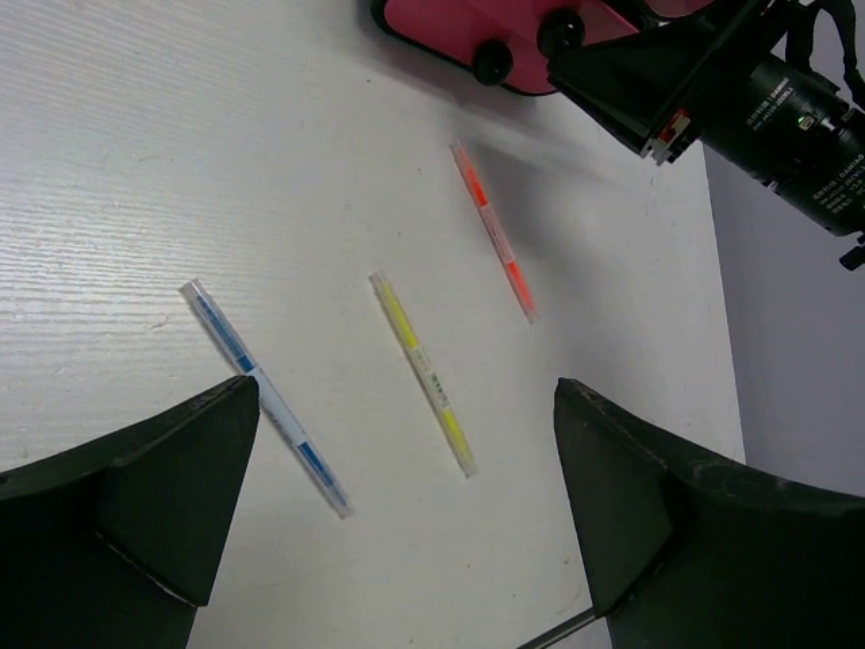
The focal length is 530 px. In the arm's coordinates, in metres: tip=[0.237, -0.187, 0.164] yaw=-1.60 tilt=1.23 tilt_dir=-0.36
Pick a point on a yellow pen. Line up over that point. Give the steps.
Yellow pen: at (398, 318)
Going straight down, the gripper lands at: (207, 412)
Offset right in the picture ≈ 0.111 m
Offset up in the picture ≈ 0.063 m
Picture right, in the arm's axes = (cos(yaw), sin(yaw)) = (cos(-1.60), sin(-1.60)) = (-0.029, -1.000)
Picture up, in the arm's axes = (-sin(yaw), cos(yaw)) = (1.000, -0.029)
Move = offset right · picture right + offset up · picture up = 0.111 · (-0.029, -1.000) + 0.063 · (1.000, -0.029) = (0.060, -0.113) m
Goal = tip + move = (0.237, -0.187) + (0.060, -0.113) = (0.297, -0.300) m
Distance to move = √(0.060² + (-0.113)²) = 0.128 m
Lined up already (within 0.02 m)? 0.128 ≥ 0.02, so no
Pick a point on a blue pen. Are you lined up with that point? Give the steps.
Blue pen: at (211, 317)
Going straight down, the gripper lands at: (207, 412)
Offset right in the picture ≈ -0.003 m
Offset up in the picture ≈ 0.047 m
Picture right, in the arm's axes = (cos(yaw), sin(yaw)) = (cos(-1.60), sin(-1.60)) = (-0.029, -1.000)
Picture up, in the arm's axes = (-sin(yaw), cos(yaw)) = (1.000, -0.029)
Move = offset right · picture right + offset up · picture up = -0.003 · (-0.029, -1.000) + 0.047 · (1.000, -0.029) = (0.047, 0.002) m
Goal = tip + move = (0.237, -0.187) + (0.047, 0.002) = (0.284, -0.185) m
Distance to move = √(0.047² + 0.002²) = 0.047 m
Lined up (within 0.02 m)? 0.047 ≥ 0.02, so no
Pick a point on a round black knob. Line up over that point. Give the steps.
Round black knob: at (493, 60)
Going straight down, the gripper lands at: (207, 412)
Offset right in the picture ≈ 0.161 m
Offset up in the picture ≈ 0.255 m
Picture right, in the arm's axes = (cos(yaw), sin(yaw)) = (cos(-1.60), sin(-1.60)) = (-0.029, -1.000)
Picture up, in the arm's axes = (-sin(yaw), cos(yaw)) = (1.000, -0.029)
Move = offset right · picture right + offset up · picture up = 0.161 · (-0.029, -1.000) + 0.255 · (1.000, -0.029) = (0.250, -0.168) m
Goal = tip + move = (0.237, -0.187) + (0.250, -0.168) = (0.487, -0.355) m
Distance to move = √(0.250² + (-0.168)²) = 0.301 m
Lined up already (within 0.02 m)? 0.301 ≥ 0.02, so no
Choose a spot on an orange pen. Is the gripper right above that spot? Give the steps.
Orange pen: at (484, 208)
Going straight down, the gripper lands at: (207, 412)
Offset right in the picture ≈ 0.191 m
Offset up in the picture ≈ 0.162 m
Picture right, in the arm's axes = (cos(yaw), sin(yaw)) = (cos(-1.60), sin(-1.60)) = (-0.029, -1.000)
Picture up, in the arm's axes = (-sin(yaw), cos(yaw)) = (1.000, -0.029)
Move = offset right · picture right + offset up · picture up = 0.191 · (-0.029, -1.000) + 0.162 · (1.000, -0.029) = (0.156, -0.196) m
Goal = tip + move = (0.237, -0.187) + (0.156, -0.196) = (0.393, -0.383) m
Distance to move = √(0.156² + (-0.196)²) = 0.251 m
Lined up (within 0.02 m)? 0.251 ≥ 0.02, so no
